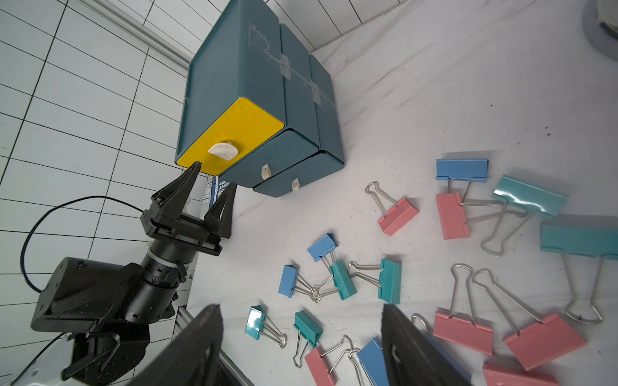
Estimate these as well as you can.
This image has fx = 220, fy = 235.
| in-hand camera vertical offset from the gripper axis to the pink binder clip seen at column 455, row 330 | down 144 mm |
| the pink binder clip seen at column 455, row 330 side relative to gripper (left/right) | right |
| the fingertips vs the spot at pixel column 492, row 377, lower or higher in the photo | higher |
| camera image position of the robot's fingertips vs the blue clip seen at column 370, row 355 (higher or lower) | higher |
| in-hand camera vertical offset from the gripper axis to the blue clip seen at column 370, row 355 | down 218 mm |
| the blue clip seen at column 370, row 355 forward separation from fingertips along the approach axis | 103 mm |
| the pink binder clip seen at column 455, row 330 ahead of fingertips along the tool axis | 89 mm |
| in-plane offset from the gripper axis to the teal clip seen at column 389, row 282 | right 116 mm, down 140 mm |
